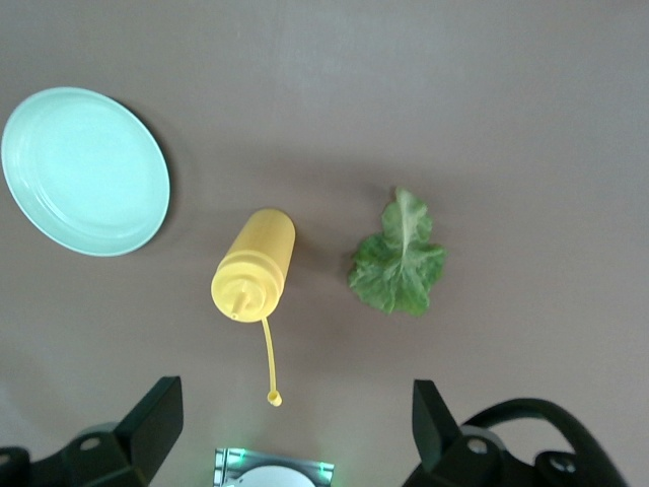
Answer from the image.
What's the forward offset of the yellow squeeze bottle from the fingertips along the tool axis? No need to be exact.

about 18 cm

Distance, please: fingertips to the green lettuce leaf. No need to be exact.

about 35 cm

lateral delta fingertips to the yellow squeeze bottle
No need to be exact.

left: 5 cm

